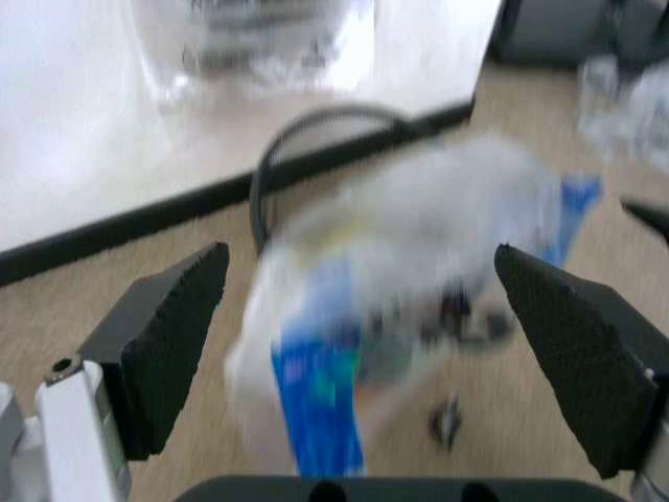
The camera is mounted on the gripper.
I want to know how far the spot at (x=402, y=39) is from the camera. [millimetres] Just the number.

639

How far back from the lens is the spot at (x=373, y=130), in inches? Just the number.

28.8

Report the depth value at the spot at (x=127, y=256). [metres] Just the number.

0.592

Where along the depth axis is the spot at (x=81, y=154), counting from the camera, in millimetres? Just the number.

491

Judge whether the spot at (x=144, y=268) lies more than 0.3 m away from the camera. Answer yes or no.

Yes

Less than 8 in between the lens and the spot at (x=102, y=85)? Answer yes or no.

No

